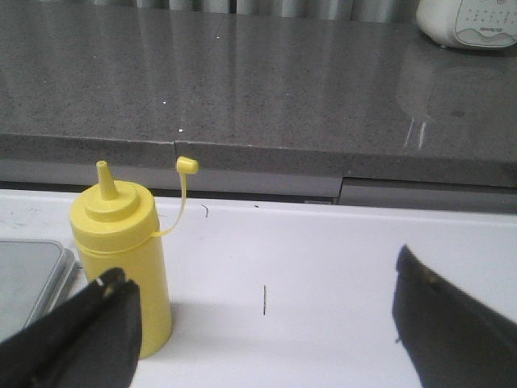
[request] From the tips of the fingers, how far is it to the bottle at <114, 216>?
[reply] About 19.1 centimeters.
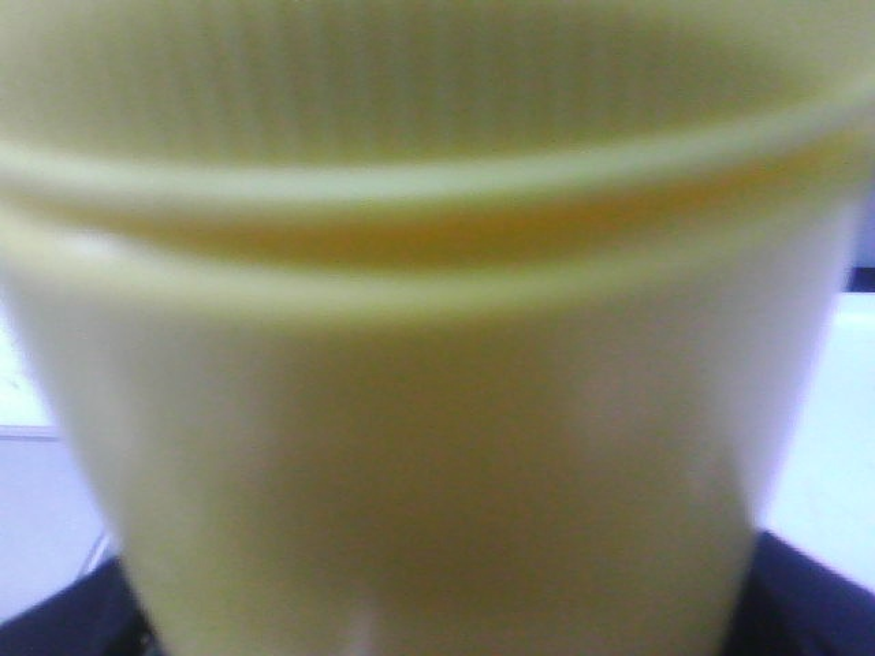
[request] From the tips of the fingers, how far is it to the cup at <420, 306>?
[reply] About 19.7 centimeters.
